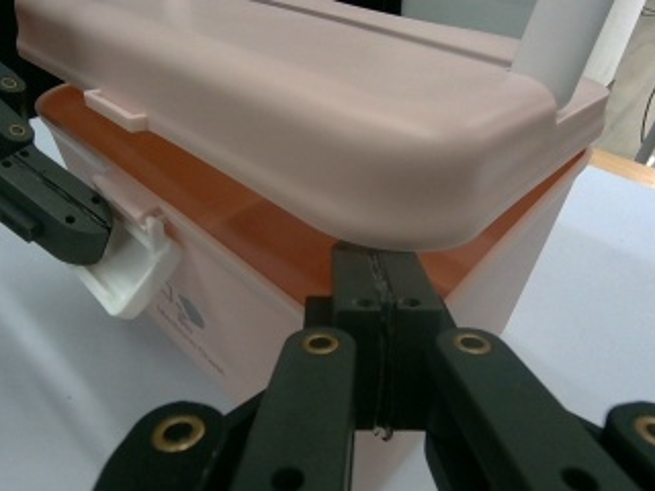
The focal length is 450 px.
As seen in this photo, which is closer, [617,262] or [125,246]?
[125,246]

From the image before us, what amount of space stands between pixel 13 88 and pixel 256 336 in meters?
0.13

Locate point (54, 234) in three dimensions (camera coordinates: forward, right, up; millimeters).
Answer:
(148, -91, 4)

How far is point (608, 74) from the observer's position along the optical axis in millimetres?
1957

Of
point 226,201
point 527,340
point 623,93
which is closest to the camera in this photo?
point 226,201

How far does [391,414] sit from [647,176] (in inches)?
19.09

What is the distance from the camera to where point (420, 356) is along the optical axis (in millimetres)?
77

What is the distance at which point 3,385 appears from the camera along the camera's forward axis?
238mm

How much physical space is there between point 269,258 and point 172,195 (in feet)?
0.18

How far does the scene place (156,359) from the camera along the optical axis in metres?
0.25

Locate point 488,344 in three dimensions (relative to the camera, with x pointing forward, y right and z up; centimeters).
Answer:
(6.8, 2.5, -1.5)

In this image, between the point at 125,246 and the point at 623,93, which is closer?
the point at 125,246

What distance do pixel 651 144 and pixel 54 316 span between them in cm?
179.3

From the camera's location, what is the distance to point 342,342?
0.07 meters

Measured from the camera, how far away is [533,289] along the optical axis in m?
0.29

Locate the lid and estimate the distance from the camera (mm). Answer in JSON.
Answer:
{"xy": [308, 113], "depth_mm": 79}

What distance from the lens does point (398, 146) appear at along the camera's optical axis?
0.07m

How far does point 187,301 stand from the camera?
0.19 m

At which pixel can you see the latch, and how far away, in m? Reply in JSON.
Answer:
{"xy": [132, 271], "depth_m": 0.151}
